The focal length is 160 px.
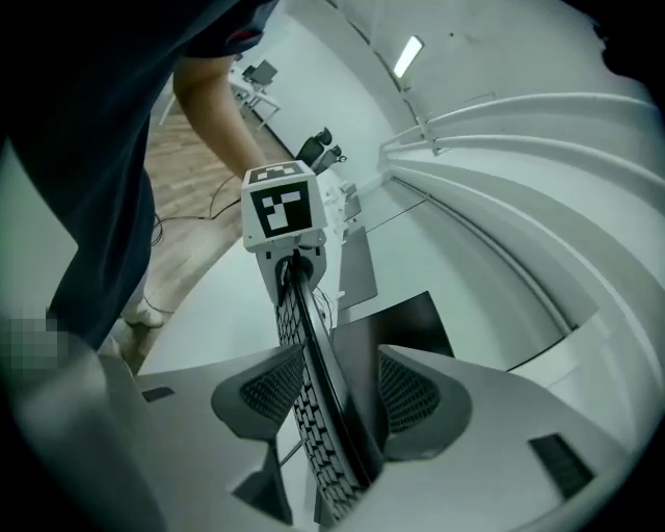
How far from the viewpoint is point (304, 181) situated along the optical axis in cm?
13.7

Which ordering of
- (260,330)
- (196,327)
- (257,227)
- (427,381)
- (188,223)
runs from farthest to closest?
(188,223) > (260,330) > (196,327) > (257,227) > (427,381)

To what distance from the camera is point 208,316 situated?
354 mm

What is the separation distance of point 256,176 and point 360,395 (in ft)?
1.637

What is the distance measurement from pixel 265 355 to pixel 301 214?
0.132 meters

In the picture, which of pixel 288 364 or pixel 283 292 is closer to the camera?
pixel 288 364

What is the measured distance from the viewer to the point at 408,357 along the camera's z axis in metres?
0.081

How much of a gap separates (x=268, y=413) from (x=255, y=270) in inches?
21.63

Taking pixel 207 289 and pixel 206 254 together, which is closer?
pixel 207 289

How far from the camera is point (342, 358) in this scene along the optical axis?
1.528 feet

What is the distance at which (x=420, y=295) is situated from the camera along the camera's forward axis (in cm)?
43.7

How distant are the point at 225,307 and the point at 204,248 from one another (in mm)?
1507

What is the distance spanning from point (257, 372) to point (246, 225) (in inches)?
5.31

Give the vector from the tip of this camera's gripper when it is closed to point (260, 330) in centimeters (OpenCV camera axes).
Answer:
(-22.1, 13.7, 35.3)

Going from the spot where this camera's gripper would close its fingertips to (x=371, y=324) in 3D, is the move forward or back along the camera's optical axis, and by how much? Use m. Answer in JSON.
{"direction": "forward", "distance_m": 0.380}

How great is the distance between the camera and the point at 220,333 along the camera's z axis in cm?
36.1

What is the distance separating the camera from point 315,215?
16.1 cm

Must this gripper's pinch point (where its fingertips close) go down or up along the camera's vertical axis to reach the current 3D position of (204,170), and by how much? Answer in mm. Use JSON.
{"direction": "up", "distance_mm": 1553}

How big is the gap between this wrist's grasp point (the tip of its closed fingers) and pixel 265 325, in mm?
451

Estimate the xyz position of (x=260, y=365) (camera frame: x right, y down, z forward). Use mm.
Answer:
(-39, 51, 73)

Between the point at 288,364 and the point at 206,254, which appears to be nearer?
the point at 288,364

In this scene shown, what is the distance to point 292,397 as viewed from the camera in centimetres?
9.7

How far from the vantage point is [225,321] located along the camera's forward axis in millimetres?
388

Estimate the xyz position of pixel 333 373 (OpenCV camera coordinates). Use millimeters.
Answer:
(1, 76, 104)

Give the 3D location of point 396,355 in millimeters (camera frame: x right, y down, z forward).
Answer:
(41, 54, 89)

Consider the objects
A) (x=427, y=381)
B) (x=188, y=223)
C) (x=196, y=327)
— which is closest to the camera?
(x=427, y=381)
